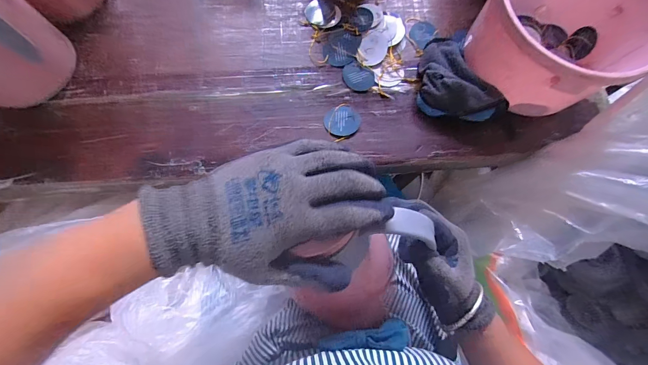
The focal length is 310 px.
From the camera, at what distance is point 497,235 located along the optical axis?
468 millimetres

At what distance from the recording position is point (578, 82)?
36.8 cm

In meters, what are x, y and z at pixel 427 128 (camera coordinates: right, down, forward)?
(0.161, -0.084, 0.486)

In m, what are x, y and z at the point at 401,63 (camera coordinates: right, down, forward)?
(0.124, -0.190, 0.498)

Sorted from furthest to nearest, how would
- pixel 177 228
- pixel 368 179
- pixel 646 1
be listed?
pixel 646 1
pixel 368 179
pixel 177 228

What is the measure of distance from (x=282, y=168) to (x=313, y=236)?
0.054 metres

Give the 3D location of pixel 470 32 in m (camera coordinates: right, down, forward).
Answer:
(0.237, -0.243, 0.503)

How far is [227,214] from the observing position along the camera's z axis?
0.711 ft

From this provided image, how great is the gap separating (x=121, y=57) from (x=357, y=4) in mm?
390

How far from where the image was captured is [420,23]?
52.4 centimetres

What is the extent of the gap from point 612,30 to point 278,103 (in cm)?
50.2

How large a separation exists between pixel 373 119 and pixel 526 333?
14.53 inches

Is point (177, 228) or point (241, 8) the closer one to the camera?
point (177, 228)

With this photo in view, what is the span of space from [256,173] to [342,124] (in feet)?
0.880

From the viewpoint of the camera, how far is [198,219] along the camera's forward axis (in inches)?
8.58

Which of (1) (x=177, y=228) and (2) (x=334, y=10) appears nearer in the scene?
(1) (x=177, y=228)

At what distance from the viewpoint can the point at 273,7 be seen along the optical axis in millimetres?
528

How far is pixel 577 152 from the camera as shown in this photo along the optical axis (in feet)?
1.463

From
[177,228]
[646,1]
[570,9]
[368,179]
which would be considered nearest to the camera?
[177,228]

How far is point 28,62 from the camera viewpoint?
15.90 inches

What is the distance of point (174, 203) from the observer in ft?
0.724

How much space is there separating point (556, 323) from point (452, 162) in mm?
310

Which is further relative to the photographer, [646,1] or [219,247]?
[646,1]
